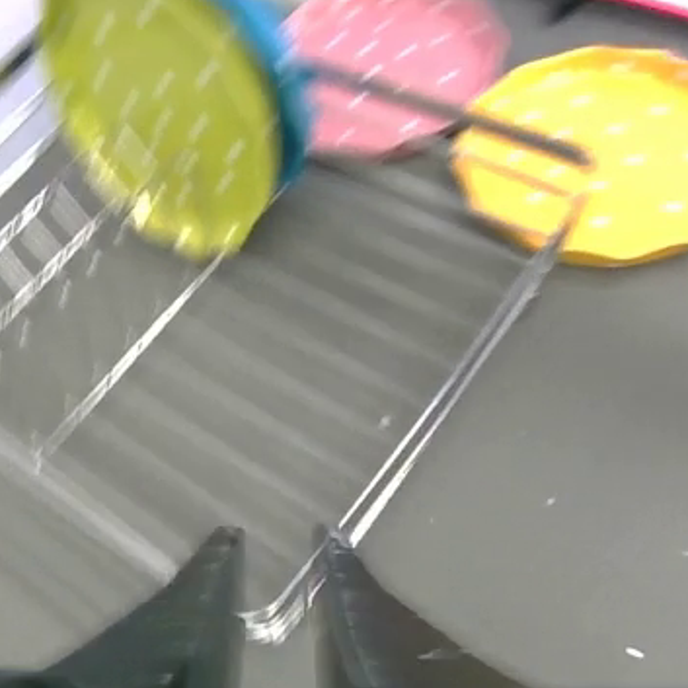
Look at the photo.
Input: how far left-right is the blue plate at <258, 22> relative to the hand
Output: 1.1 centimeters left
Input: How far do the arm's fingertips sit from the green plate at <164, 94>?
Output: about 42.7 centimeters
Input: Along the approach vector, what's the offset from the TCP to the blue plate at <258, 22>?
Output: about 35.4 centimeters
